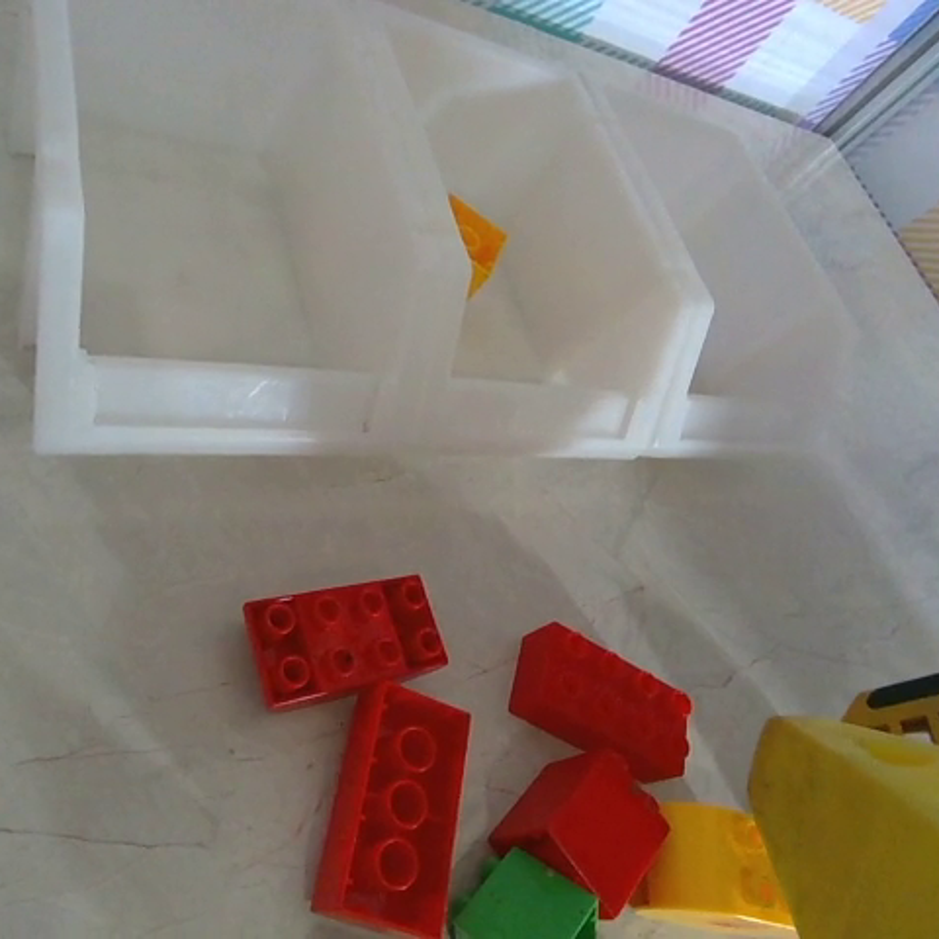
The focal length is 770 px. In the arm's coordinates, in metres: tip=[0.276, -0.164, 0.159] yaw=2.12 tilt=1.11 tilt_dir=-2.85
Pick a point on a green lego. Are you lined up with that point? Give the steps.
Green lego: at (523, 900)
Going straight down, the gripper lands at: (119, 879)
Gap right in the picture ≈ 0.111 m
Gap up in the picture ≈ -0.003 m
Picture right, in the arm's axes = (cos(yaw), sin(yaw)) = (cos(2.12), sin(2.12)) = (-0.522, 0.853)
Picture up, in the arm's axes = (-sin(yaw), cos(yaw)) = (-0.853, -0.522)
Move = gap right · picture right + gap up · picture up = 0.111 · (-0.522, 0.853) + (-0.003) · (-0.853, -0.522) = (-0.055, 0.096) m
Goal = tip + move = (0.276, -0.164) + (-0.055, 0.096) = (0.221, -0.068) m
Length of the move = √((-0.055)² + 0.096²) = 0.111 m
Lined up (within 0.02 m)? 0.111 ≥ 0.02, so no
